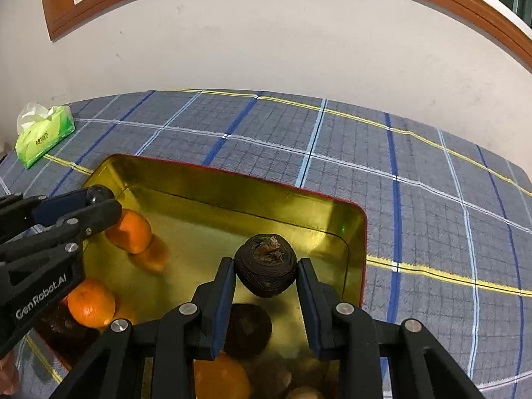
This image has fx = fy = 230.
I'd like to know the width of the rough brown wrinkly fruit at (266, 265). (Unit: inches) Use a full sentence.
The width across the rough brown wrinkly fruit at (266, 265) works out to 1.2 in.
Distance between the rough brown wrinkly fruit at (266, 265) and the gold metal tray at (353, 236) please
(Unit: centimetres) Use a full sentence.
The 3D distance between the rough brown wrinkly fruit at (266, 265) and the gold metal tray at (353, 236) comes to 8.4 cm.
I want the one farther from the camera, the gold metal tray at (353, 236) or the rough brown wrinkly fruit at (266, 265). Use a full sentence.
Checking the gold metal tray at (353, 236) against the rough brown wrinkly fruit at (266, 265), the farther from the camera turns out to be the gold metal tray.
